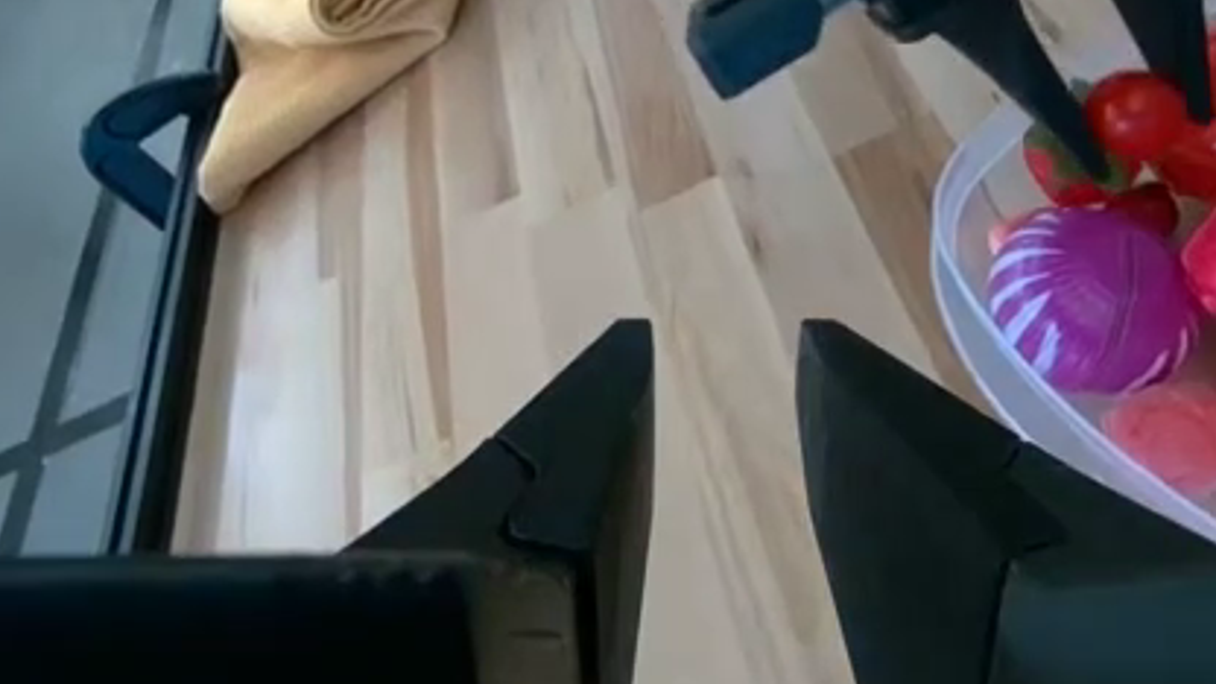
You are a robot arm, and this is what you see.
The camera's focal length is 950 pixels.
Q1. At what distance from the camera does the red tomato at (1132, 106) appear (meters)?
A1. About 0.261 m.

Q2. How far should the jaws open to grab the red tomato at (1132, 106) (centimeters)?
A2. Maybe 2.6 cm.

